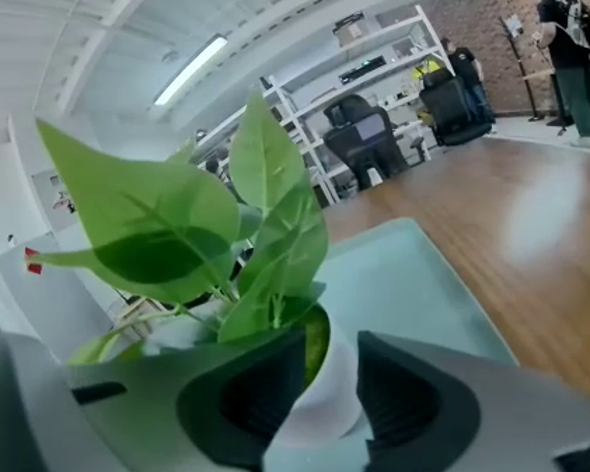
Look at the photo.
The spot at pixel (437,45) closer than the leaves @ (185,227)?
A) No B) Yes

A) No

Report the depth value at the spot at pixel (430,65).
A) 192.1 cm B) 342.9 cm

A) 192.1 cm

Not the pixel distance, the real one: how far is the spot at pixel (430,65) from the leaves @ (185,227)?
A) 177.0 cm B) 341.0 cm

B) 341.0 cm

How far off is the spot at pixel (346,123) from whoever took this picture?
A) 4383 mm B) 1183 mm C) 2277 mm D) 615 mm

B) 1183 mm

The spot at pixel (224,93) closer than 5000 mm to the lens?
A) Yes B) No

A) Yes

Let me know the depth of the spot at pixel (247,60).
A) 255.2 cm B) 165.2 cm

A) 255.2 cm

